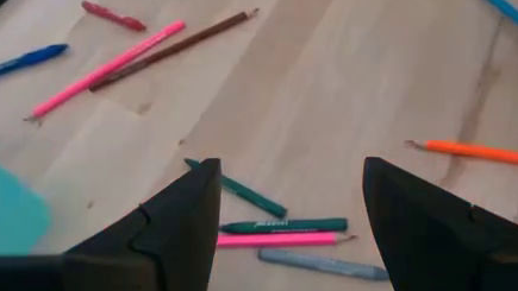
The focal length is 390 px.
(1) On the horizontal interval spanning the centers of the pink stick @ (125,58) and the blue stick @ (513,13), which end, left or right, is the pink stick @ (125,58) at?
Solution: Left
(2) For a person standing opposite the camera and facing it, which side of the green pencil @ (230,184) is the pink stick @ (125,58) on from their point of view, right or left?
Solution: Right
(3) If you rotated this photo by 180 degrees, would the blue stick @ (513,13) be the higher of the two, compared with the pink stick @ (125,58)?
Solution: No
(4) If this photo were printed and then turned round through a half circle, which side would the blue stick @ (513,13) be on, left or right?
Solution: Left
